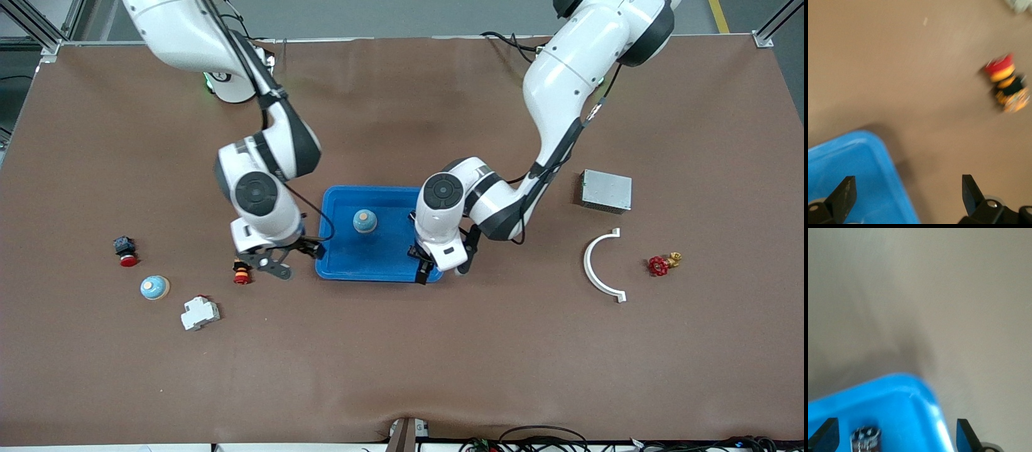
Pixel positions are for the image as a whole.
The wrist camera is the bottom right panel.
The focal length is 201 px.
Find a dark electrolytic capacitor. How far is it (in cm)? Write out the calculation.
Pixel: (866, 451)
Opposite edges: (852, 451), (881, 450)
Size in pixels = √((881 - 852)² + (451 - 450)²) = 29 px
Actual size ≈ 2.7 cm
Depth = focal length × actual size / size in pixels = 201 × 2.7 / 29 = 18.7 cm
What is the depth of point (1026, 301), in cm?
20.7
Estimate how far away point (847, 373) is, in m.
0.199
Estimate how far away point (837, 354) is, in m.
0.195
